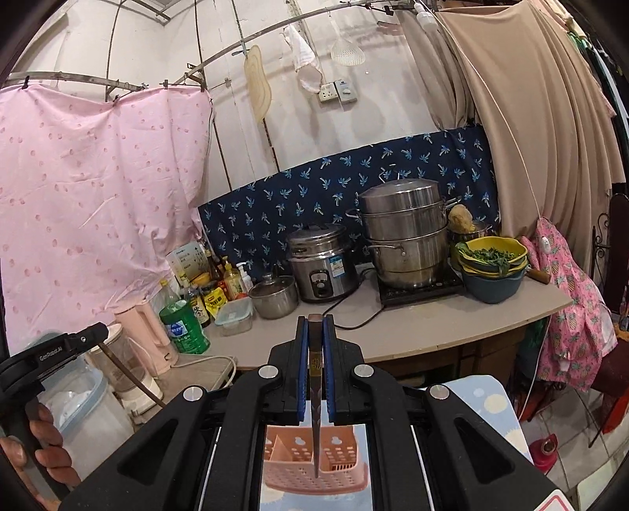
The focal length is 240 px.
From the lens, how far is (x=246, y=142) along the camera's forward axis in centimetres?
110.6

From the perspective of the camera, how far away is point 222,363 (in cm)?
63.5

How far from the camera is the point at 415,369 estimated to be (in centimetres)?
66.7

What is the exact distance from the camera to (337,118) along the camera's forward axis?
1.002m

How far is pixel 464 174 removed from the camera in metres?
0.836

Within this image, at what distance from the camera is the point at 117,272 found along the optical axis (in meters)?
0.651

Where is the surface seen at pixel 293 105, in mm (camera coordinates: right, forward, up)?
(-109, 1009, 777)

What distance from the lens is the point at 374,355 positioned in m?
0.569

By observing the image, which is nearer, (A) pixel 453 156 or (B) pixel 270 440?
(B) pixel 270 440

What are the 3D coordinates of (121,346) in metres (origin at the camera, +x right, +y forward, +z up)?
(-0.541, 0.488, -0.228)

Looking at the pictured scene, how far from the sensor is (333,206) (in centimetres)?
103.9

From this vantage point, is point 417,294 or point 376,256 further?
point 376,256

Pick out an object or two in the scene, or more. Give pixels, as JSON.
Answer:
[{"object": "chopstick", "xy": [316, 413]}]

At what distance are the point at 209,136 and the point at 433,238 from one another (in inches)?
47.32

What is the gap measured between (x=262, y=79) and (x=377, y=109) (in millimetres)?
545

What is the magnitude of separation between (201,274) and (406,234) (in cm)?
96.0

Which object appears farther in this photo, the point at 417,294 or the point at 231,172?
the point at 231,172

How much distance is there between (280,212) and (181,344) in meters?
0.703
